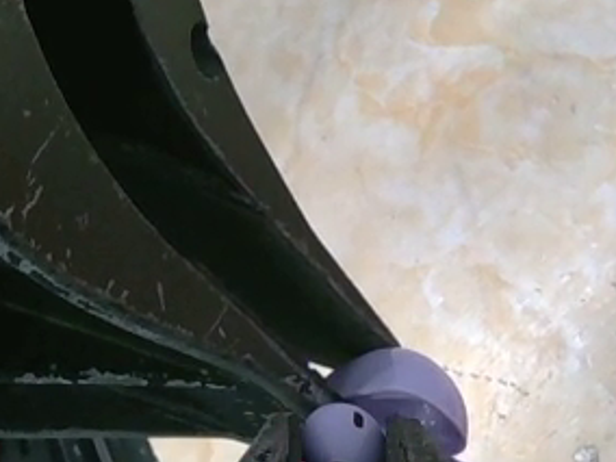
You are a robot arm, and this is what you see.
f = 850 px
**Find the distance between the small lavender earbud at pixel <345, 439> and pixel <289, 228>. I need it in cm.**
3.9 cm

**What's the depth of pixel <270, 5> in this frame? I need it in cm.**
46.7 cm

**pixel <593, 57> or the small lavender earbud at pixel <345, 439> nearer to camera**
the small lavender earbud at pixel <345, 439>

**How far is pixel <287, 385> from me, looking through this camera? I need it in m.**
0.146 m

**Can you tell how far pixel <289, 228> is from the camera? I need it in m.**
0.151 m

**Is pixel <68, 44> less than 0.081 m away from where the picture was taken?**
no

